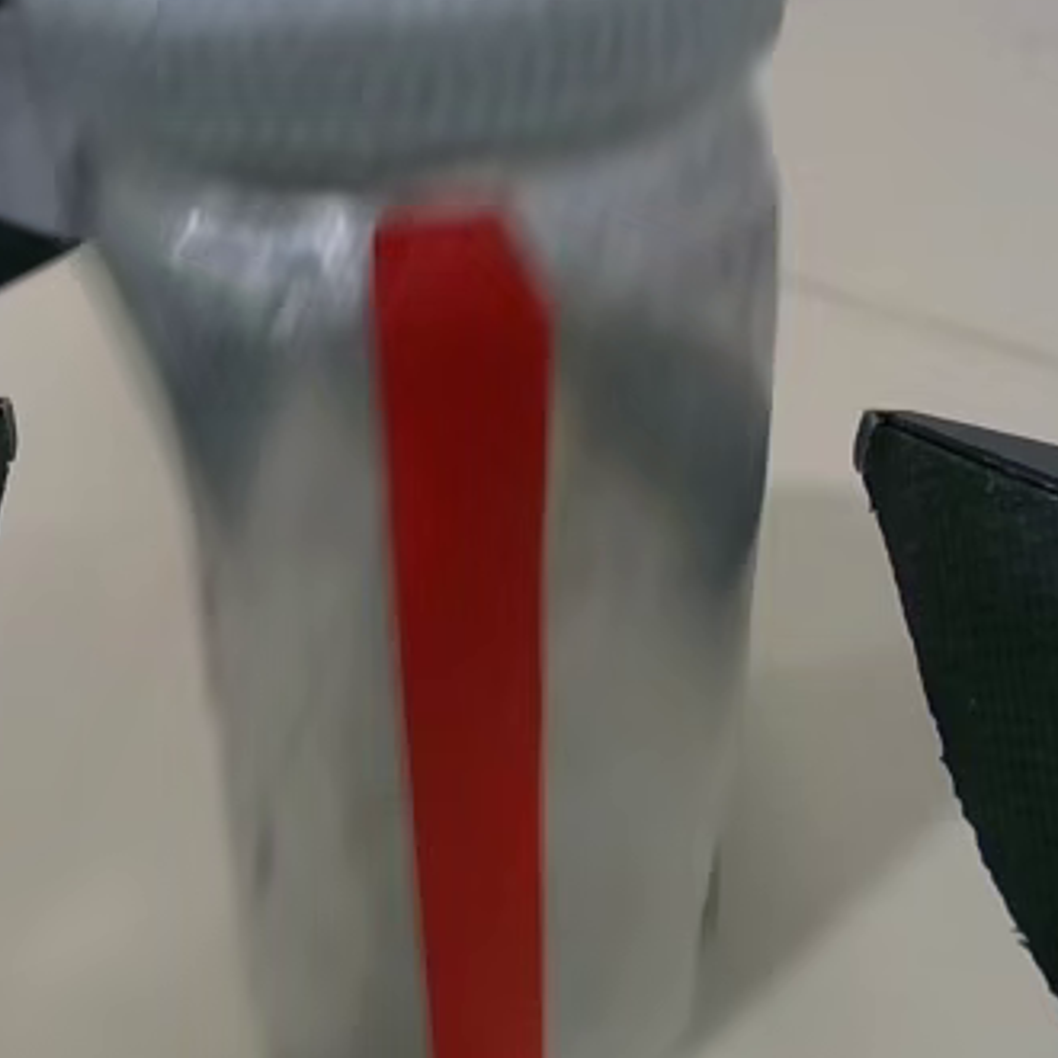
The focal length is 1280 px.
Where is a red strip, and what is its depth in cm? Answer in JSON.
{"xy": [460, 302], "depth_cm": 7.7}
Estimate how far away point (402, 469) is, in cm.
8.3
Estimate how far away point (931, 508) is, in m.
0.09
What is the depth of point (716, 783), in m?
0.12
